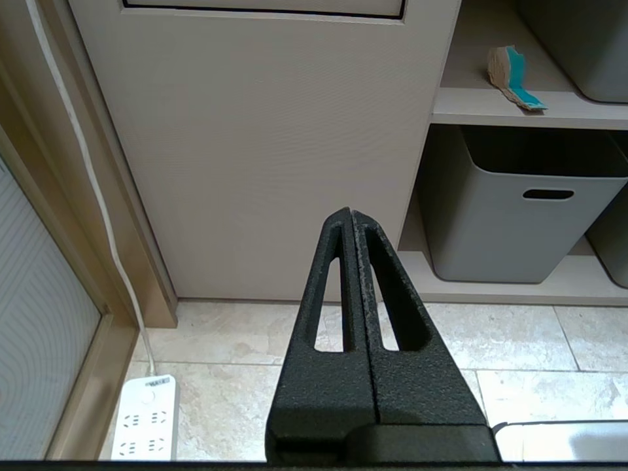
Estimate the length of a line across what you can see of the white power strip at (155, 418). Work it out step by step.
True size ≈ 9.9 cm
Endpoints: (117, 416), (177, 420)
Size in pixels = sqrt((177 - 117)^2 + (420 - 416)^2) = 60 px
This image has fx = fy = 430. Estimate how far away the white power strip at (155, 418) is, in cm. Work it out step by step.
Distance = focal length * true size / size in pixels = 430 * 9.9 / 60 = 71.0 cm
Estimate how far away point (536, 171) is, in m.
0.886
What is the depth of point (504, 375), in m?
0.791
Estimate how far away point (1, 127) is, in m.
0.442
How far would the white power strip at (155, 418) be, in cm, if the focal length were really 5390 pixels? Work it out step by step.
Distance = focal length * true size / size in pixels = 5390 * 9.9 / 60 = 889.4 cm
